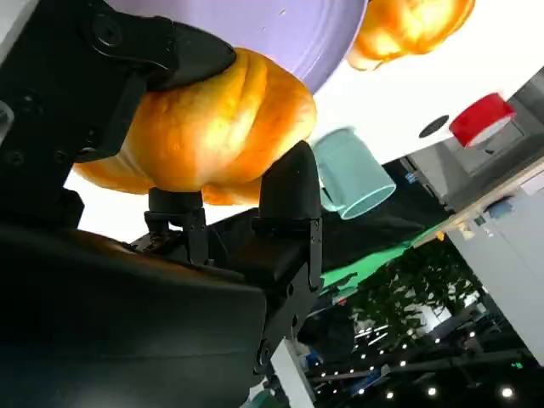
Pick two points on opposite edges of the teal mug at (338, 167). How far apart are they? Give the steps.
Physical size ≈ 11.4 cm
Edge pixels: (318, 141), (370, 208)
Size in pixels = sqrt((370 - 318)^2 + (208 - 141)^2) = 85 px
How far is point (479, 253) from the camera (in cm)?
220.3
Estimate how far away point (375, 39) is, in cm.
25.5
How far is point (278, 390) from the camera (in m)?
0.740
